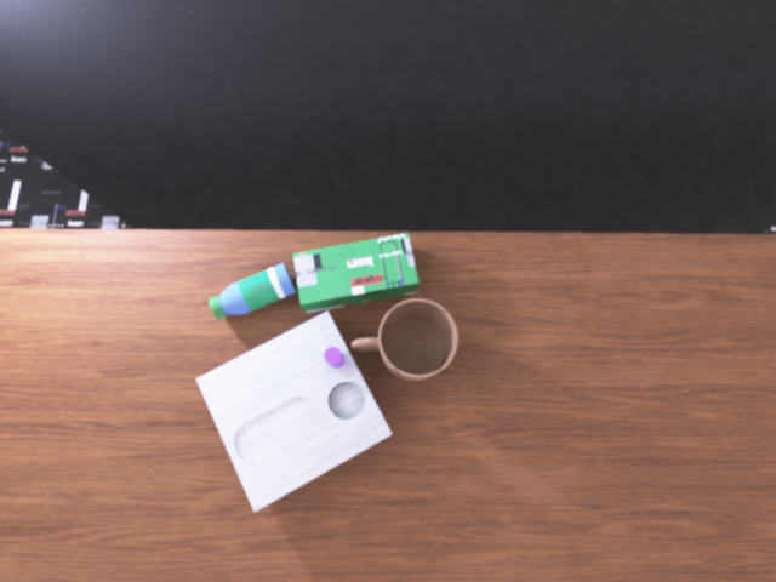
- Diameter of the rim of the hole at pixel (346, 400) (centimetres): 4cm
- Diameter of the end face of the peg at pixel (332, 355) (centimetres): 2cm
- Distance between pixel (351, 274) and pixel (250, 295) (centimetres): 13cm
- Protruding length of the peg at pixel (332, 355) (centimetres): 5cm
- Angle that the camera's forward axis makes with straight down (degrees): 15 deg
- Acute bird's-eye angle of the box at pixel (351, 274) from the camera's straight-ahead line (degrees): 78 deg
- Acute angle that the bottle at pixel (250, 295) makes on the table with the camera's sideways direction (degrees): 24 deg
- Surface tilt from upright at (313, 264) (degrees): 90 deg
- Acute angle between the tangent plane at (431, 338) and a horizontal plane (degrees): 0 deg
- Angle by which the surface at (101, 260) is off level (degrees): 0 deg
